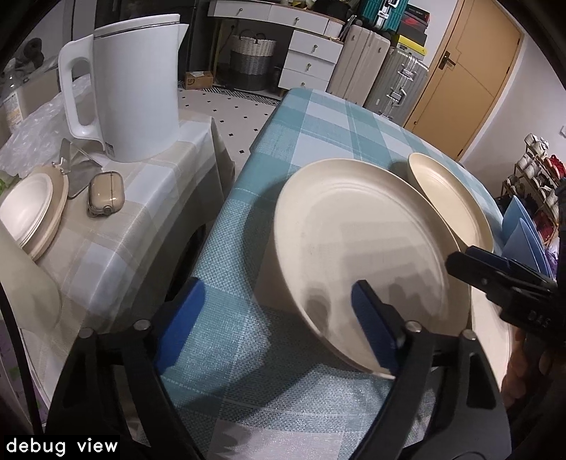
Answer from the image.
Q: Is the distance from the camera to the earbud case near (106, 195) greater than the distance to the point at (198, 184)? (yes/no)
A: No
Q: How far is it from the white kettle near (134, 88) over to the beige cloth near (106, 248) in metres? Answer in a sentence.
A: A straight line from the white kettle near (134, 88) to the beige cloth near (106, 248) would be 0.245 m long.
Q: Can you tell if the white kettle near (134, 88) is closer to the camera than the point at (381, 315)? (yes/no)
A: No
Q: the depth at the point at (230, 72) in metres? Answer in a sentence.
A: The camera is separated from the point at (230, 72) by 1.646 m.
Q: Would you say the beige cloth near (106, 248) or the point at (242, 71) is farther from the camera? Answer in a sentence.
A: Ranking the beige cloth near (106, 248) and the point at (242, 71) by depth, the farther comes out as the point at (242, 71).
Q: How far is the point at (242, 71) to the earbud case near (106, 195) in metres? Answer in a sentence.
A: The straight-line distance between the point at (242, 71) and the earbud case near (106, 195) is 1.864 m.
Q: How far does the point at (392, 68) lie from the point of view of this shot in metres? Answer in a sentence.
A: The point at (392, 68) has a depth from the camera of 1.267 m.
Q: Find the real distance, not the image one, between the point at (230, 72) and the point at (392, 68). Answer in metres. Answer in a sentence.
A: The distance separating the point at (230, 72) and the point at (392, 68) is roughly 1.450 m.
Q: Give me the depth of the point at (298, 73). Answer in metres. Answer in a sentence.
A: From the viewpoint of this photo, the point at (298, 73) is 1.540 m away.
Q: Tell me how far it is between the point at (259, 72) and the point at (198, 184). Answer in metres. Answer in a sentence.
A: The 3D distance between the point at (259, 72) and the point at (198, 184) comes to 1.694 m.
